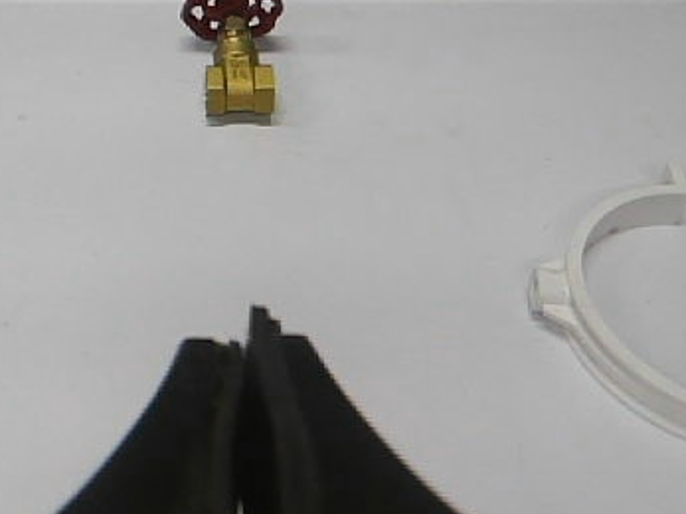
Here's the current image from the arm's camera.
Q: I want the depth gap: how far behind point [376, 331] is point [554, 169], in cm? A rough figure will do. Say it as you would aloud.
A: Eight centimetres.
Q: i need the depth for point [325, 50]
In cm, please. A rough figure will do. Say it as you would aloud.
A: Fifty-two centimetres.
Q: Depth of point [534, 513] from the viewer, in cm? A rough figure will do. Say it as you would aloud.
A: Thirty-six centimetres.
